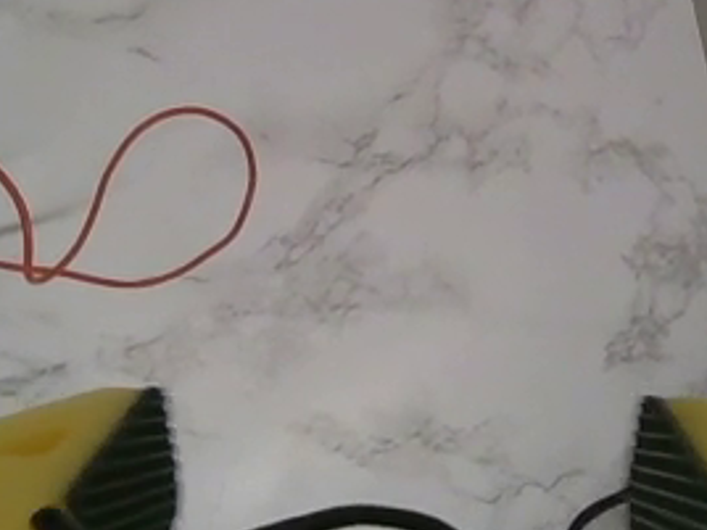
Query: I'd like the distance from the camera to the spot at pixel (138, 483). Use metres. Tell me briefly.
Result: Close to 0.090 m.
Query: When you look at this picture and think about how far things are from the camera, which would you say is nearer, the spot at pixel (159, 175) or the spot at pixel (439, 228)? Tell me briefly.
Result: The closer one is the spot at pixel (159, 175).
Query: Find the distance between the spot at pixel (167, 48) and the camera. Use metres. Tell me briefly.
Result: Its depth is about 0.314 m.
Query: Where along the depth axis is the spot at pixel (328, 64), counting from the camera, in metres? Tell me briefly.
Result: The depth is 0.364 m.
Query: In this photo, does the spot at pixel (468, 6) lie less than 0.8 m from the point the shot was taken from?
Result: Yes
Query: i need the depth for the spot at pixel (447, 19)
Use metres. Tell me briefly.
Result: It's 0.415 m away.
